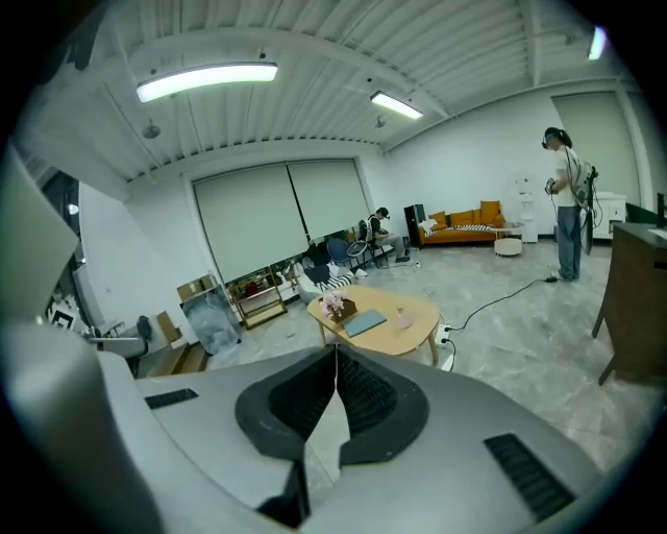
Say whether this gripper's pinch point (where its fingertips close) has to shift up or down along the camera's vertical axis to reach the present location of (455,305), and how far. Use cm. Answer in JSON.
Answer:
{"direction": "down", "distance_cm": 34.5}

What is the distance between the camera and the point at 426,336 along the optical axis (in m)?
0.598

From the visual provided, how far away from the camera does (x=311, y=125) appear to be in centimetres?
225.5

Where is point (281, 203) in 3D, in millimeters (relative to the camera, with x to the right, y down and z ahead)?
(-1062, -1181, 2821)

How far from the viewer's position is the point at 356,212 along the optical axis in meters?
3.693

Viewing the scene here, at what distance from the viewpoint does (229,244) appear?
239.1 cm

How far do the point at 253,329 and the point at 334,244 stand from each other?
2.136 metres

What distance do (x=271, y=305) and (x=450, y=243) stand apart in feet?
13.050

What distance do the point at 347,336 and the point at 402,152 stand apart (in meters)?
4.563

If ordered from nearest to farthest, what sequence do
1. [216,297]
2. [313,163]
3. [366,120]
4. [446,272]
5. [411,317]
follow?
[411,317], [216,297], [446,272], [366,120], [313,163]

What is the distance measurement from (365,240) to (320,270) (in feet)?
3.465

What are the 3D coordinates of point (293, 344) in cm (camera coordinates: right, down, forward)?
(-47.8, 87.1, 157.9)

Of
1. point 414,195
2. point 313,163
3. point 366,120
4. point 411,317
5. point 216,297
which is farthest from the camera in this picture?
point 414,195

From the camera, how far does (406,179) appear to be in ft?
12.086

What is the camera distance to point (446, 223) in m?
3.111

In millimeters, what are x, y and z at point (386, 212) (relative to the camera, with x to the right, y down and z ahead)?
(970, -1048, 2947)

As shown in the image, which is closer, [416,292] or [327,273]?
[416,292]

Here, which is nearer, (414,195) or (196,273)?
(196,273)

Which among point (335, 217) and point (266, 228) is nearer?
point (266, 228)

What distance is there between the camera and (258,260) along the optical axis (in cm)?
265.6

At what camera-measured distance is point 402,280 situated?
7.477ft

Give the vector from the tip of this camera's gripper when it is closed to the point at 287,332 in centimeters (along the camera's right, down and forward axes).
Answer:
(-63.2, 80.4, 176.3)

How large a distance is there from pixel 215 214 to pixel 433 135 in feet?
15.702

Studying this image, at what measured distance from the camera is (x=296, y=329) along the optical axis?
73.94 inches

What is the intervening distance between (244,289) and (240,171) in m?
2.167

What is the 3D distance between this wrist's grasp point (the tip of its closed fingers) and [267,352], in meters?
1.892

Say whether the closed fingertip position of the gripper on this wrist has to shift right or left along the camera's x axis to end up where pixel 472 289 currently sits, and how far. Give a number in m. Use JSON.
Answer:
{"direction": "right", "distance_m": 1.521}
